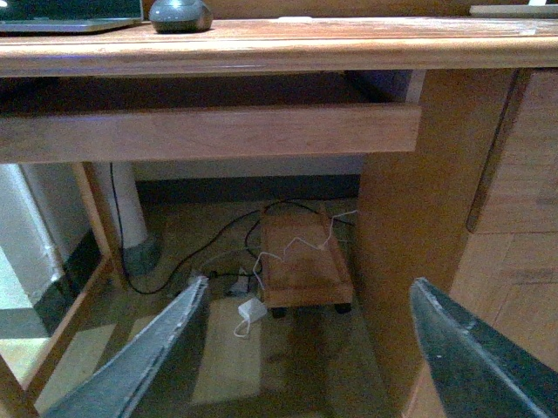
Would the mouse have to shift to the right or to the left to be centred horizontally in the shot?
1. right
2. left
1
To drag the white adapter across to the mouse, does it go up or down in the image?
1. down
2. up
2
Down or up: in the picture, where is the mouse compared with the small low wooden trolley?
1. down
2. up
2
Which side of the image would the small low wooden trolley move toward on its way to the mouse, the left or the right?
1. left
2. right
1
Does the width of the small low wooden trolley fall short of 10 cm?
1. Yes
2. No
2
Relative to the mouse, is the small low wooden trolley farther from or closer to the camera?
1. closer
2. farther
2
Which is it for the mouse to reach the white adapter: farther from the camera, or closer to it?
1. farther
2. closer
1
